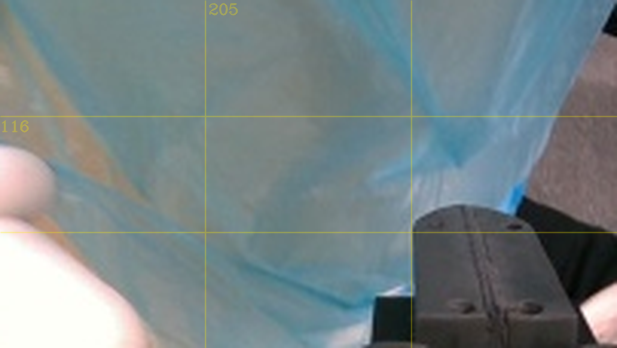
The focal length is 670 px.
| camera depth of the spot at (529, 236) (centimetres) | 13.3 |
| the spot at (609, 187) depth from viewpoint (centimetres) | 126.8 |
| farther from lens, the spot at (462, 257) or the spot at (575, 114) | spot at (575, 114) |
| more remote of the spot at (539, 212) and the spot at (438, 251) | spot at (539, 212) |
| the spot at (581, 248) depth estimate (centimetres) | 45.7 |
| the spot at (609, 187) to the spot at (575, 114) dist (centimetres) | 21.4 |
